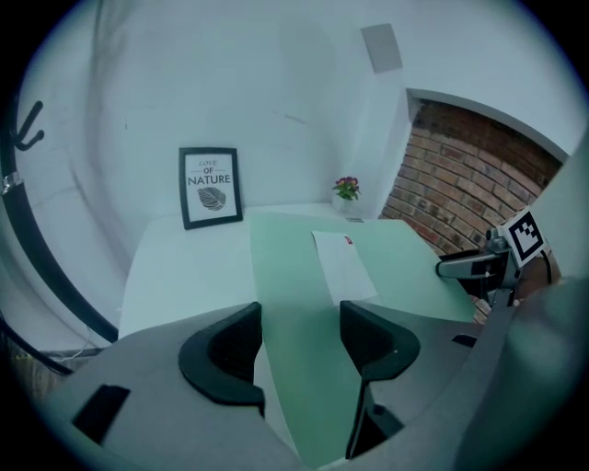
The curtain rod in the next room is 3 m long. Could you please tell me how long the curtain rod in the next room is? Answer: 3 m long.
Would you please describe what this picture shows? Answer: A wide-angle view past dark gripper fingers shows a white table with a pale green covering, a white sheet, a framed print and a small potted plant, with a white wall and a brick section behind.
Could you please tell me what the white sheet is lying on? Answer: The white sheet is lying on the pale green surface.
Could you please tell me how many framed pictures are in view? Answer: One framed picture.
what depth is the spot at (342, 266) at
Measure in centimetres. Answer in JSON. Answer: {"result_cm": 11.9}
